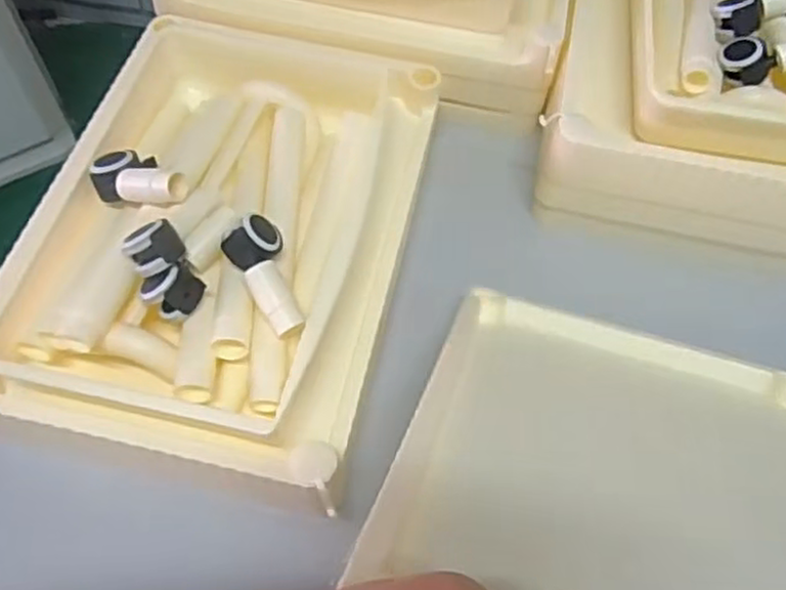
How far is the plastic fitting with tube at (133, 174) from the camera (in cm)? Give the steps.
Edge pixels: (89, 177), (185, 180)
Real span ≈ 8.5 cm
Apparent span = √((185 - 89)² + (180 - 177)²) = 96 px
Focal length ≈ 720 px
Depth = focal length × real span / apparent span = 720 × 8.5 / 96 = 63.8 cm
